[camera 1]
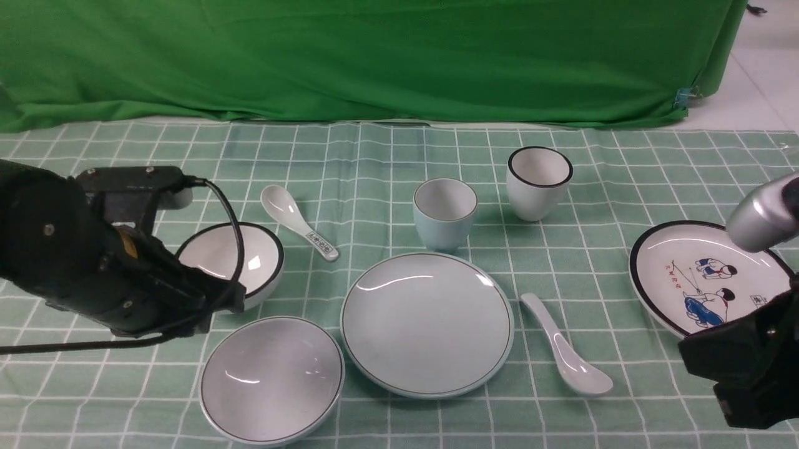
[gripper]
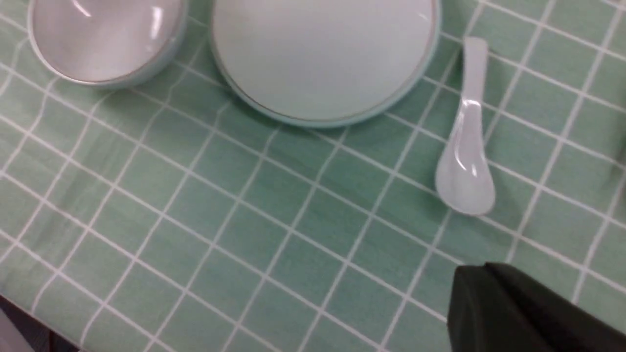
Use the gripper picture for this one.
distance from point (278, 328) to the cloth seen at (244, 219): 85 mm
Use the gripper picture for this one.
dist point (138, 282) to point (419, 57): 277 mm
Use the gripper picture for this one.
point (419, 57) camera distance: 342 mm
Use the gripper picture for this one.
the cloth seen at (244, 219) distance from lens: 344 mm
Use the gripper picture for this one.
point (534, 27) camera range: 354 mm
